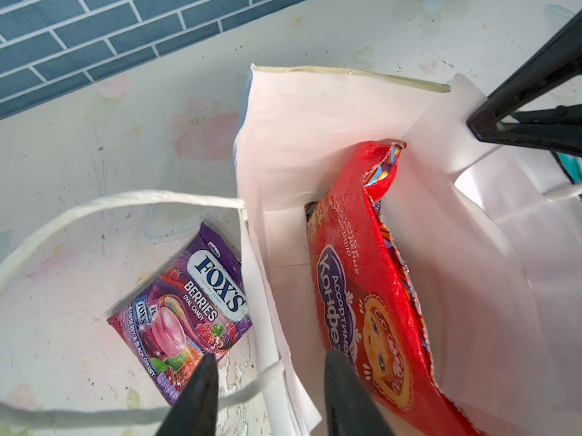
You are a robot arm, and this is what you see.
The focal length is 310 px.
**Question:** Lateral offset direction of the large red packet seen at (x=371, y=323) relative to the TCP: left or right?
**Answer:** right

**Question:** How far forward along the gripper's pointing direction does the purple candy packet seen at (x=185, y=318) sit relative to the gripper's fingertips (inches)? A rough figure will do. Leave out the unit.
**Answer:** 8

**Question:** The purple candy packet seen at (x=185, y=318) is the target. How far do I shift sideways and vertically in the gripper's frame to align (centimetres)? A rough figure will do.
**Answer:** left: 10, down: 21

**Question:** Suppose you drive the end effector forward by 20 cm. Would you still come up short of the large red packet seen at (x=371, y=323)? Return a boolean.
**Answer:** False

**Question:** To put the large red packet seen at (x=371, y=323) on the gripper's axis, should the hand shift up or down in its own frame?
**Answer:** down

